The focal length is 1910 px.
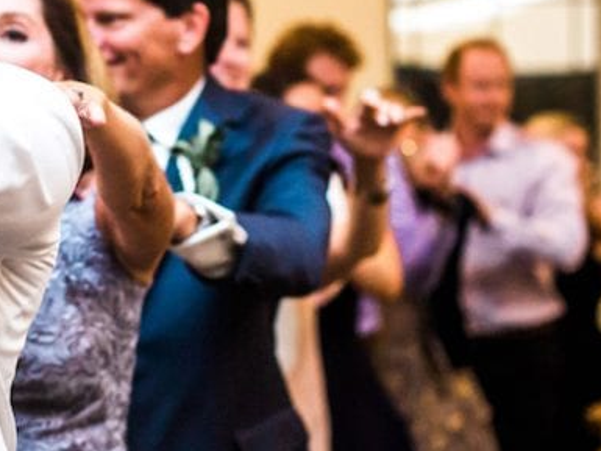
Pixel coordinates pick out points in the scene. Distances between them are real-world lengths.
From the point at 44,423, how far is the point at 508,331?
372 cm

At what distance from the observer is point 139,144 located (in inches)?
81.3

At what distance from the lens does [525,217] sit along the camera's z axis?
5975 mm

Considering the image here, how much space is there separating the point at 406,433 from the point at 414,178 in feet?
2.84

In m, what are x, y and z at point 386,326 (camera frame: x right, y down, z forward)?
(0.22, 0.26, 5.04)

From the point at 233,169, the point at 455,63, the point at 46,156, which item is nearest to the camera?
the point at 46,156

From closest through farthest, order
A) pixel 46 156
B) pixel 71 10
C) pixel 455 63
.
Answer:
pixel 46 156
pixel 71 10
pixel 455 63

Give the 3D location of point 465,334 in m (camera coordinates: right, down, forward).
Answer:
(0.49, 0.33, 5.86)

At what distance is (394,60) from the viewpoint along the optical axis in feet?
31.6

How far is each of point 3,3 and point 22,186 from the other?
36.7 inches

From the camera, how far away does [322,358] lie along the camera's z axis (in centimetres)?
444

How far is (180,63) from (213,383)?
0.51 metres

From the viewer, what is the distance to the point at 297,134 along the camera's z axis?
115 inches

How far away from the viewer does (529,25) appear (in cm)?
953

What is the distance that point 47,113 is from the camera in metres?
1.57

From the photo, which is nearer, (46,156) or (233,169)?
(46,156)

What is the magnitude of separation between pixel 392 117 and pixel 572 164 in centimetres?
332

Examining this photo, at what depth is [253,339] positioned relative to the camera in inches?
113

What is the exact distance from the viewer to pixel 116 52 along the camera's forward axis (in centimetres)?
290

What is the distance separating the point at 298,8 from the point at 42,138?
823cm

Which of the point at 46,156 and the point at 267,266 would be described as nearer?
the point at 46,156

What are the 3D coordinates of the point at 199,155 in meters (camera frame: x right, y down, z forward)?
(-0.15, -0.11, 2.90)

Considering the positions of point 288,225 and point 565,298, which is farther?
point 565,298
